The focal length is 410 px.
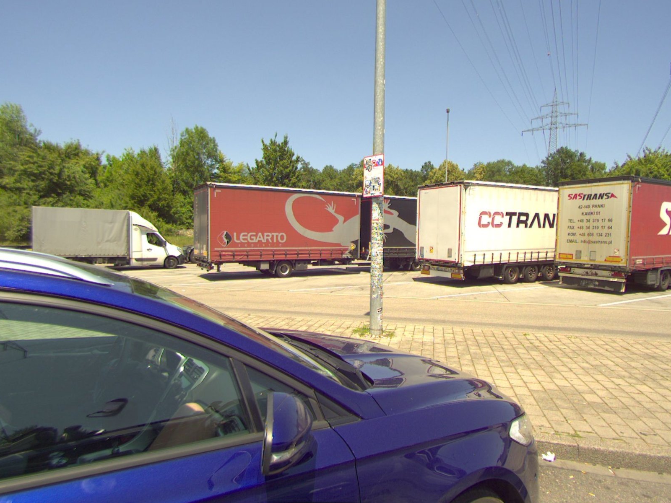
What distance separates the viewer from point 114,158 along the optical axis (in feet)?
143

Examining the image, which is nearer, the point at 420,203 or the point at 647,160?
the point at 420,203

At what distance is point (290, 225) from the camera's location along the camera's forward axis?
19.2 meters

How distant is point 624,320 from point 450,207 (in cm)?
790

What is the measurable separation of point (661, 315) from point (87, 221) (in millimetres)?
23377

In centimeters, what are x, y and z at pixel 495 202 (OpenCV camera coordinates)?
(647, -190, 1696)

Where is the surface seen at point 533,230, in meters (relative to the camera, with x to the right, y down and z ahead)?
(8.64, -0.89, 18.38)

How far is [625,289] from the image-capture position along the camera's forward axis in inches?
614

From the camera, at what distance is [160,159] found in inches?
1760

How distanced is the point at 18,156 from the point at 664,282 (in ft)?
148

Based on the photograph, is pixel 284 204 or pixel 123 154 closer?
pixel 284 204

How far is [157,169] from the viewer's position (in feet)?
129

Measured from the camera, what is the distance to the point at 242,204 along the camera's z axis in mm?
17895

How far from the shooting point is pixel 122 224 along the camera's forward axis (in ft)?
71.2

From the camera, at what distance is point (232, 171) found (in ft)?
141

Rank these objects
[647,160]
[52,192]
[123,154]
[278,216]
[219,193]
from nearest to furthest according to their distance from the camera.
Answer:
1. [219,193]
2. [278,216]
3. [52,192]
4. [647,160]
5. [123,154]

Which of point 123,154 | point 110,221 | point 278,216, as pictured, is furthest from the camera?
point 123,154

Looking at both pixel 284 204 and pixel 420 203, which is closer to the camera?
pixel 420 203

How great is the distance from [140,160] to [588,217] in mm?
34854

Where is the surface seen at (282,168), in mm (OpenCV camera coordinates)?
(-5634, -8475, 43617)

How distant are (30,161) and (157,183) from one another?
1139 centimetres

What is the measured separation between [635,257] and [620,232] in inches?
57.9

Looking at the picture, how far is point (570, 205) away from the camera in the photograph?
52.9 feet
